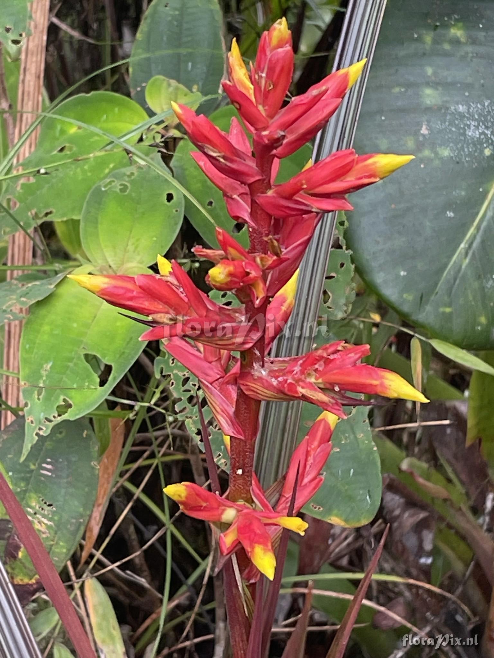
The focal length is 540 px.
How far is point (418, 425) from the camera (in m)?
0.608
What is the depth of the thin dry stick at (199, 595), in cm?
57.4
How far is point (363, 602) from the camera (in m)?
0.562
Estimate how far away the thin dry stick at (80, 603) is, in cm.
56.5
